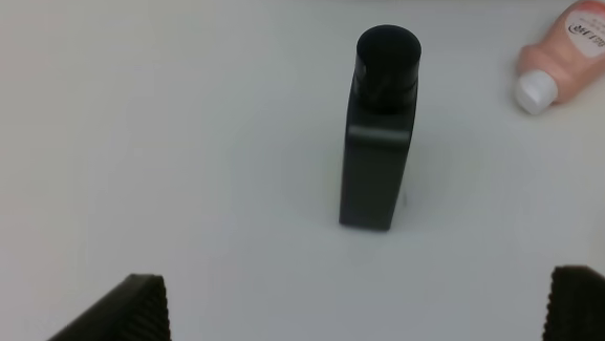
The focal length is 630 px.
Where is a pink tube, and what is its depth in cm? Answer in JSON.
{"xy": [571, 52], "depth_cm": 46.2}
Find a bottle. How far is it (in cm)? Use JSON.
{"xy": [380, 143], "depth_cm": 31.8}
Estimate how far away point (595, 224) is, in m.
0.414
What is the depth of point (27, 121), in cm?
43.9
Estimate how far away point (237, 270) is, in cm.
38.3
